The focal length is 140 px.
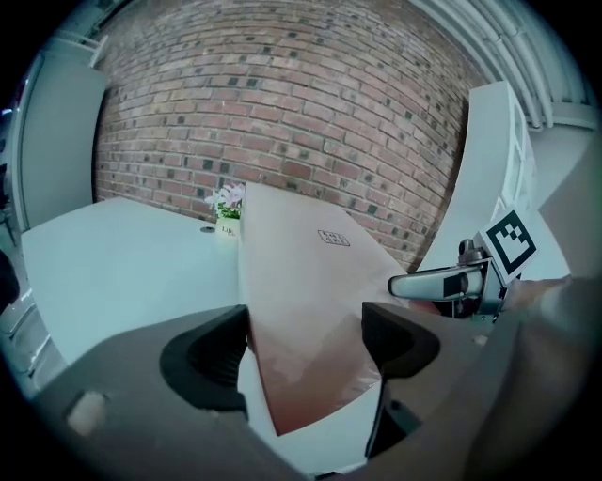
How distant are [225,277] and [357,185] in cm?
55.9

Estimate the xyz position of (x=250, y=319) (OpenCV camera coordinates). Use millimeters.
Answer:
(-32, 50, 77)

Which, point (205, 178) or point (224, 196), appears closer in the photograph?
point (224, 196)

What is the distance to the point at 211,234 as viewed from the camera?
1.489ft

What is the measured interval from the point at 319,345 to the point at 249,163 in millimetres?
571

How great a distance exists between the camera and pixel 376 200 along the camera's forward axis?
0.563 m

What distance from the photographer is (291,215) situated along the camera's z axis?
16.2 centimetres

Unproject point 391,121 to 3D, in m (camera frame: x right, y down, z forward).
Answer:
(0.368, -0.485, 0.431)

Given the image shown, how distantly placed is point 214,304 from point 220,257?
0.160m

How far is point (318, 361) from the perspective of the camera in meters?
0.071

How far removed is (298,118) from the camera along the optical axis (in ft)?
1.394

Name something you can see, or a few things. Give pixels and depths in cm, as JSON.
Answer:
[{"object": "folder", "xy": [302, 273], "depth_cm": 11.3}]

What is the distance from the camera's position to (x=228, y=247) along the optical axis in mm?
414

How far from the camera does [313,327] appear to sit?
0.089 metres

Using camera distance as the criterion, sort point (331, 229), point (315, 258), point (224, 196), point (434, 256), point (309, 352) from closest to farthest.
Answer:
point (309, 352)
point (315, 258)
point (331, 229)
point (224, 196)
point (434, 256)

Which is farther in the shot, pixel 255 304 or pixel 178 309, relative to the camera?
pixel 178 309

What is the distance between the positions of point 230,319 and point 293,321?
0.040m

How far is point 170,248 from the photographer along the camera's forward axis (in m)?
0.320
